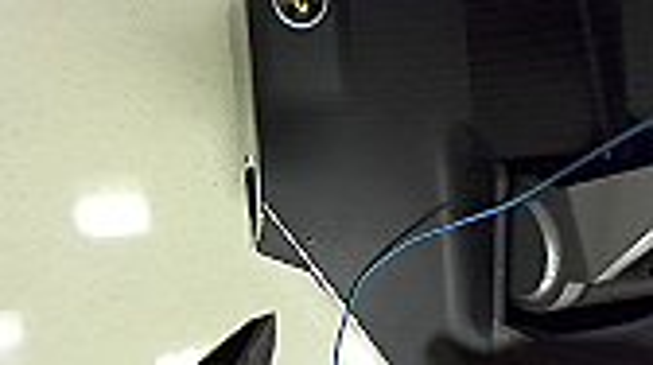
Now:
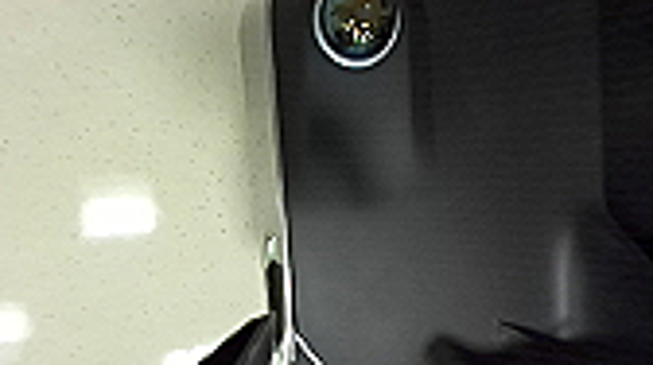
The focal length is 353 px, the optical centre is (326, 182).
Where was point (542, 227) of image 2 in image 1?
[429, 137]
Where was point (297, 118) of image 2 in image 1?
[262, 62]
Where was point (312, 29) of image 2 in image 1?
[270, 2]
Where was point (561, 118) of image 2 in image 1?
[441, 65]
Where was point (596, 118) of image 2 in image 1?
[465, 65]
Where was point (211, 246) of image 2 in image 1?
[205, 195]
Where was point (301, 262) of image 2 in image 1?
[266, 158]
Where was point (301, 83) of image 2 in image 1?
[265, 39]
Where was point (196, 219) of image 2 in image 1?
[192, 172]
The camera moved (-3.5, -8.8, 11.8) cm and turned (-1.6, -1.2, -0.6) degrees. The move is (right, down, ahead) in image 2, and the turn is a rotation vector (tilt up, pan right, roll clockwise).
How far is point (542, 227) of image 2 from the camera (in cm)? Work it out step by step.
Same point in image 1: (429, 137)
Lens distortion: small
Without the rotation = (429, 137) rotated by (1.6, 1.2, 0.6) degrees = (438, 128)
Disparity in x = 438 - 542 = -104 px
Pixels from centre = 438 - 326 = 112 px
Depth = (focal length · move right - pixels from centre · move ahead) / disparity = (353 · (-3.5) - 112 · 11.8) / (-104) = (-1235.5 - 1321.6) / (-104) = -2557.1 / (-104) = 24.6 cm
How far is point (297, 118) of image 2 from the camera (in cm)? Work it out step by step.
Same point in image 1: (262, 62)
Lens distortion: small
Without the rotation = (262, 62) rotated by (1.6, 1.2, 0.6) degrees = (270, 51)
Disparity in y = 51 - 118 = -67 px
Pixels from centre = 51 - 182 = -131 px
Depth = (focal length · move down - pixels from centre · move ahead) / disparity = (353 · (-8.8) - (-131) · 11.8) / (-67) = (-3106.4 - (-1545.8)) / (-67) = -1560.6 / (-67) = 23.3 cm
